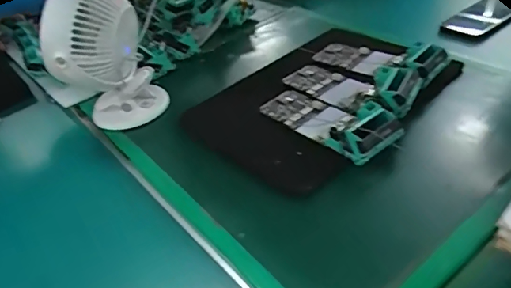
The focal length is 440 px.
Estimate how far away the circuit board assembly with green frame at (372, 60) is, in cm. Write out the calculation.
Opposite edges: (328, 45), (443, 69)
True span ≈ 16.7 cm
Span in the image = √((443 - 328)² + (69 - 45)²) = 117 px
Distance from the camera = focal length × true span / span in the image = 440 × 16.7 / 117 = 62.8 cm
